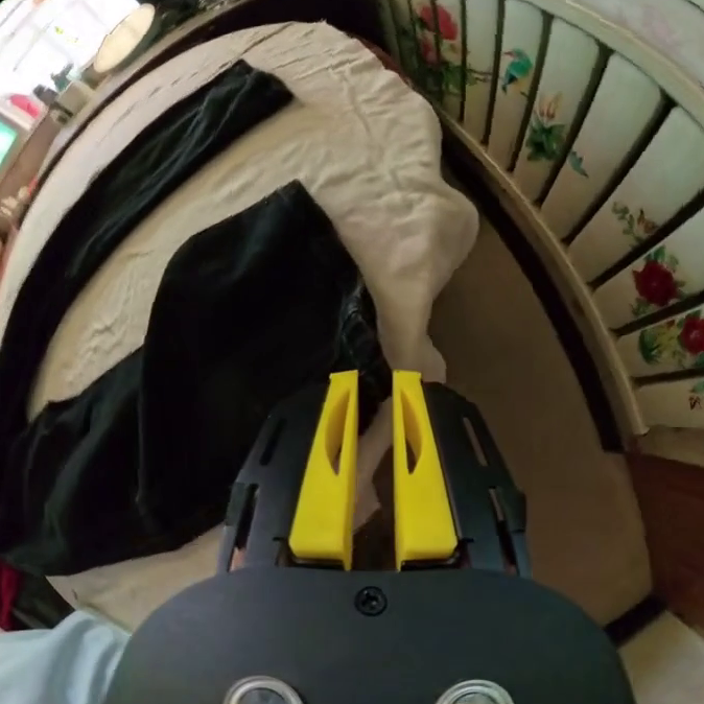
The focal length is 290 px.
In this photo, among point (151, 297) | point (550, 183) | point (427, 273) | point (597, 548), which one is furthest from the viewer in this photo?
point (597, 548)

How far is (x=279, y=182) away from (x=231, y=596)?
0.316 metres

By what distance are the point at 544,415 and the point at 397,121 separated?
997 mm

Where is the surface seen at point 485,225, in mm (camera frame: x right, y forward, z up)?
(506, 995, 498)

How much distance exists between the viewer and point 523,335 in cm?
92.4

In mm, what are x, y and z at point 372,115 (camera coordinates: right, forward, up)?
(19, 256, 256)

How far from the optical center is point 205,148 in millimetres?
289

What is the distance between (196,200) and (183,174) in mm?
59

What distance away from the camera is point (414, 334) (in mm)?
211

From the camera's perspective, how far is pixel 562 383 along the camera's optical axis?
0.865m

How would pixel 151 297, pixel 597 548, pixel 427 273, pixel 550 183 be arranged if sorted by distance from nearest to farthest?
pixel 427 273, pixel 151 297, pixel 550 183, pixel 597 548

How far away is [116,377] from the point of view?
0.259 metres

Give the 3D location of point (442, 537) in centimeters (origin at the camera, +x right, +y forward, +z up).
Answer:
(2.1, 5.7, -4.3)

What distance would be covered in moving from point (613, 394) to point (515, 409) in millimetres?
341

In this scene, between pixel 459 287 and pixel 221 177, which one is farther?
pixel 459 287

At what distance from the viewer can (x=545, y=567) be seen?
2.492 ft

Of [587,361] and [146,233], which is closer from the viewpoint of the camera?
[146,233]

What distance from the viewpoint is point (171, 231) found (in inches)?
11.43

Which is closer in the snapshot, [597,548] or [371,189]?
[371,189]

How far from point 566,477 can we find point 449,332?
697 millimetres

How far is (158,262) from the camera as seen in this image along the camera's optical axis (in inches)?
11.26

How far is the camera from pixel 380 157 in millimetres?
242

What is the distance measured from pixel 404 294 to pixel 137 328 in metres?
0.289
